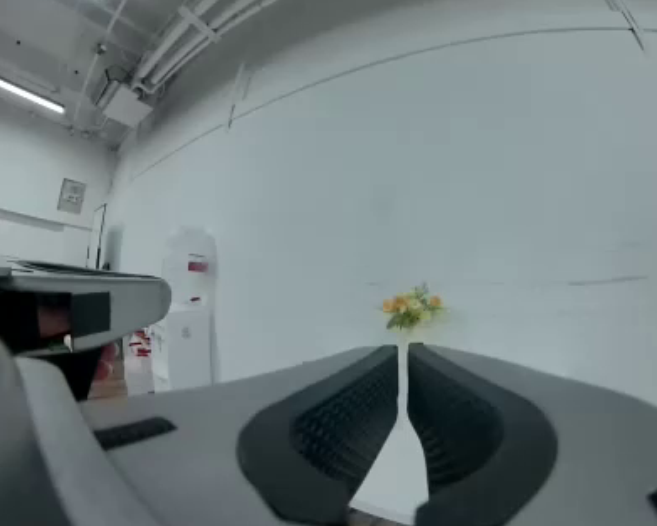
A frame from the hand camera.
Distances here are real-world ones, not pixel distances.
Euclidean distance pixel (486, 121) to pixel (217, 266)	1.63 meters
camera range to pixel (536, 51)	0.56 meters
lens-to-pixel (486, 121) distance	0.71 meters
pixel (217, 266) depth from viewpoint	1.62 meters
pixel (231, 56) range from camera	1.99 meters
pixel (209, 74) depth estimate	2.19 meters
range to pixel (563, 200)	0.56 meters
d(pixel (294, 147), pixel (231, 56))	1.68 meters
